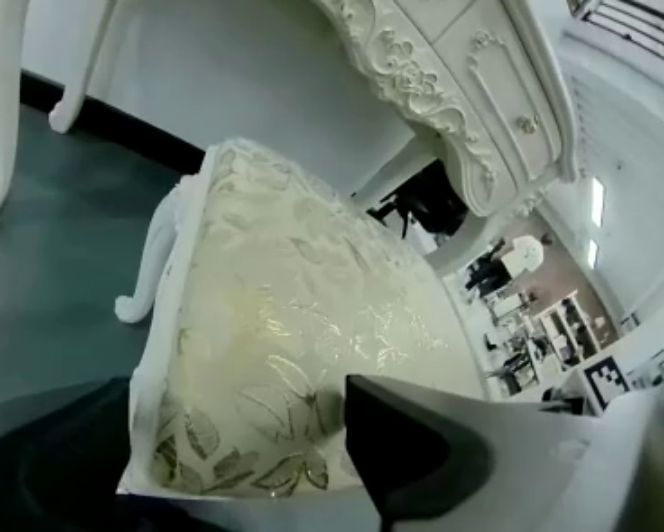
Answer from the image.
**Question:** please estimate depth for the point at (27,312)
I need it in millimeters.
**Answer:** 269 mm

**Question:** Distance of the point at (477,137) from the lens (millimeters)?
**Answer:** 412 mm

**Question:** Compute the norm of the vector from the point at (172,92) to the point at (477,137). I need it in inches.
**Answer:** 27.3 in

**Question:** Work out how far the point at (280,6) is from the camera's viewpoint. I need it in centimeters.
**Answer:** 46.8 cm

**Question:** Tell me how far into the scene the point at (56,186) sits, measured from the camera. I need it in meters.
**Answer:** 0.392 m

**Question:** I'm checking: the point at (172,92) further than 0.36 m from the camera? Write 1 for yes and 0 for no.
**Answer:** 1

